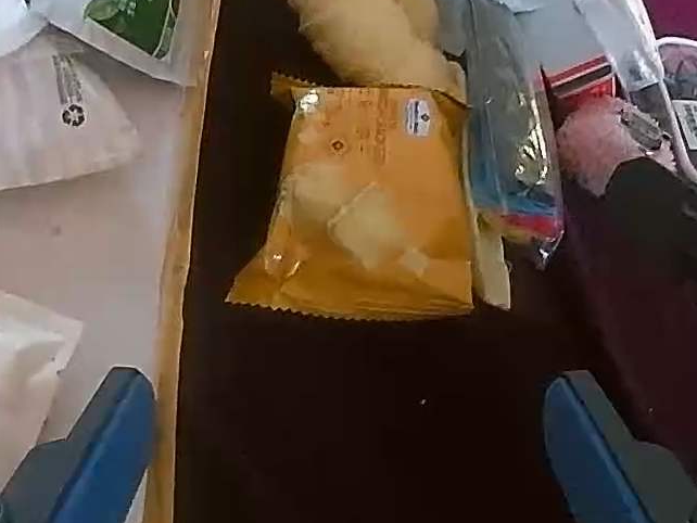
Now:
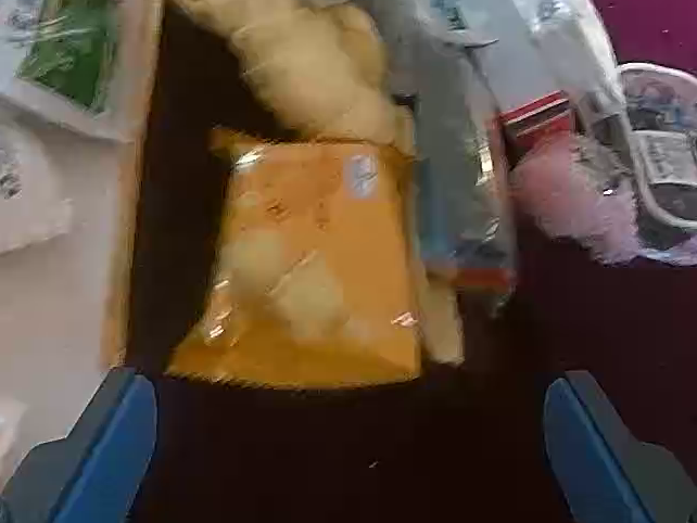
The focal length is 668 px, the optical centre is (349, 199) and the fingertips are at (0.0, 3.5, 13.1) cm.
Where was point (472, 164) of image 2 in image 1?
[522, 115]
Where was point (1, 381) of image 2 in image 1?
[60, 302]
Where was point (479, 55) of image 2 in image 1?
[525, 20]
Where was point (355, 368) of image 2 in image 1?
[411, 300]
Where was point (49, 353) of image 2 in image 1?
[108, 278]
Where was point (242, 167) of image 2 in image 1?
[303, 106]
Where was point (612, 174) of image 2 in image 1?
[653, 137]
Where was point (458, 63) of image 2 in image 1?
[508, 21]
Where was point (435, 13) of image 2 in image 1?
out of view
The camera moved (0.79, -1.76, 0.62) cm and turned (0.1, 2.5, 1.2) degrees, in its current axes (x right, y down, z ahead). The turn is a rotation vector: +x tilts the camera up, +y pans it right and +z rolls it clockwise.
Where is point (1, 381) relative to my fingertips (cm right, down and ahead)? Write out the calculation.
Match in image 1: (60, 302)
Lens distortion: too large to triangulate
Depth by eye ≈ 14.8 cm
Right of the camera ≈ -8.8 cm
Down from the camera ≈ 4.6 cm
Offset = (right, down, depth) − fingertips = (-8.8, 4.6, 14.8) − (0.0, 3.5, 13.1) = (-8.8, 1.1, 1.7) cm
If I closed now, would that point be between the fingertips? no
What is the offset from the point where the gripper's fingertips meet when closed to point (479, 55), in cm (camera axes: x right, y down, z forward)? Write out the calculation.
Match in image 1: (525, 20)
Lens distortion: too large to triangulate
Depth by eye ≈ 26.9 cm
Right of the camera ≈ 5.4 cm
Down from the camera ≈ -6.0 cm
Offset = (right, down, depth) − fingertips = (5.4, -6.0, 26.9) − (0.0, 3.5, 13.1) = (5.4, -9.5, 13.8) cm
If I closed now, would that point be between the fingertips? no
